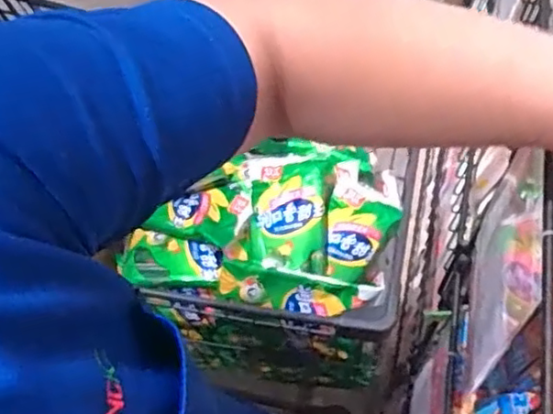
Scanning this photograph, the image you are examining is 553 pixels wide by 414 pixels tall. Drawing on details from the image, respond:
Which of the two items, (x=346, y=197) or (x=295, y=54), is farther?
(x=346, y=197)

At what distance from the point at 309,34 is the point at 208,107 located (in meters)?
0.070

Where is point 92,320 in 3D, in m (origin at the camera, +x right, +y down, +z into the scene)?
(-0.072, 0.044, 0.236)

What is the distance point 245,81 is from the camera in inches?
12.49

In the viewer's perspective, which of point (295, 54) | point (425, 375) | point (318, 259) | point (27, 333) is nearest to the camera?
point (27, 333)

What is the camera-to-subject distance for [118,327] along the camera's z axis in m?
0.260

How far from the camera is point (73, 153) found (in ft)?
0.773

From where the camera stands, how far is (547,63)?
335 mm

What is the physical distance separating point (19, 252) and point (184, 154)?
0.362ft

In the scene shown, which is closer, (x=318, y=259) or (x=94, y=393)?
(x=94, y=393)

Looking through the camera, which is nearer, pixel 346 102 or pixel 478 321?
pixel 346 102

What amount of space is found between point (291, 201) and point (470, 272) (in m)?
0.252

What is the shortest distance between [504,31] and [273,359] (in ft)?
2.130

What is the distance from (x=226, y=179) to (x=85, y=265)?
619 mm

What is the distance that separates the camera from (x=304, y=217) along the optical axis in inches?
31.31

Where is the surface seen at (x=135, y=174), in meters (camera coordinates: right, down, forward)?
(-0.063, -0.014, 0.268)

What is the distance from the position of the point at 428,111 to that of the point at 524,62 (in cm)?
5.5

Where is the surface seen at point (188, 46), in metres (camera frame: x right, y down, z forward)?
(-0.043, -0.079, 0.297)

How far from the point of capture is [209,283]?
77.9cm

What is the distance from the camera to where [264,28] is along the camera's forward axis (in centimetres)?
32.3

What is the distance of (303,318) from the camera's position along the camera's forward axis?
0.698 metres

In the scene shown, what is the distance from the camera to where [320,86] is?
1.109 feet

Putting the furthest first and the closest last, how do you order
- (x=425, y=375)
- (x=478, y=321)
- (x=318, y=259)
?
(x=318, y=259) > (x=425, y=375) > (x=478, y=321)
